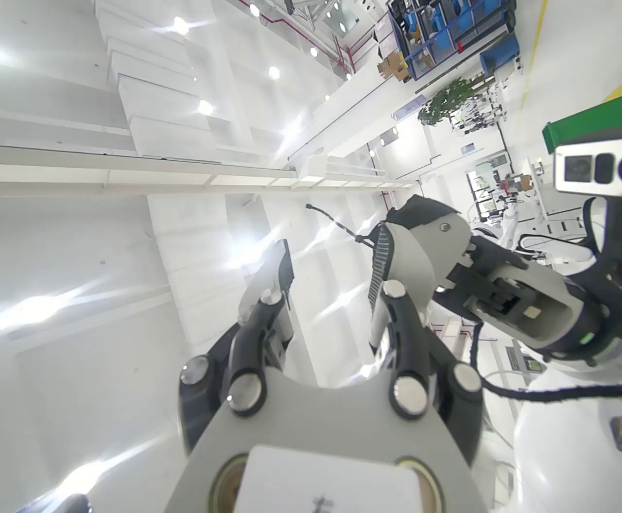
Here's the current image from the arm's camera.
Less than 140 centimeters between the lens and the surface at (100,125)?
nope
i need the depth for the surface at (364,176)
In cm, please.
593.6 centimeters
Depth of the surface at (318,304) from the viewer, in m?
4.412 meters
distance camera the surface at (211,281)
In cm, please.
274.5 centimeters
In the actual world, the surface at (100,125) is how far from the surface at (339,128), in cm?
325.6 centimeters
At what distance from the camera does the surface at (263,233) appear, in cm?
391.8 centimeters
